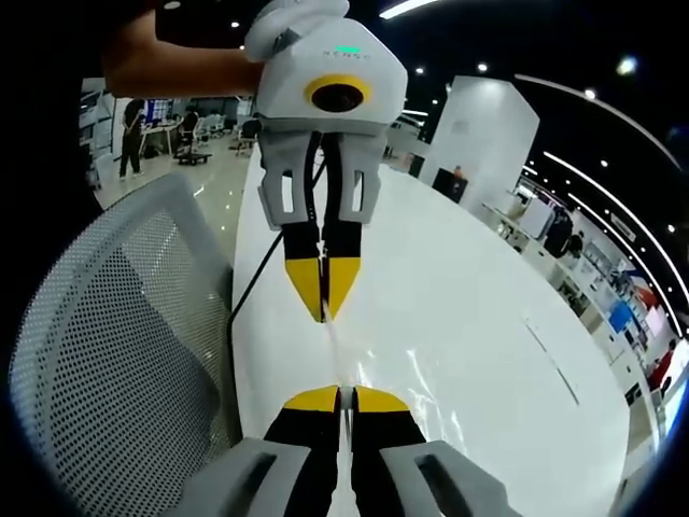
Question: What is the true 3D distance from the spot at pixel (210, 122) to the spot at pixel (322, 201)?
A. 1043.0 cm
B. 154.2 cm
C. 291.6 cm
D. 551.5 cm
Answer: D

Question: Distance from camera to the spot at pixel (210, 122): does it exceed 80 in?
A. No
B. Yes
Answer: B

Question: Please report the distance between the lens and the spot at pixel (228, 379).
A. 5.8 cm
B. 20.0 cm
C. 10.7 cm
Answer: B

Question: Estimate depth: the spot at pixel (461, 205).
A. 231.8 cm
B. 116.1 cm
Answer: A

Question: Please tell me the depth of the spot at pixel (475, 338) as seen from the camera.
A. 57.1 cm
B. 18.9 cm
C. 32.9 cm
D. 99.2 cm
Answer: C

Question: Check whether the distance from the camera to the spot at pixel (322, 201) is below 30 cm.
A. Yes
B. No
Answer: B

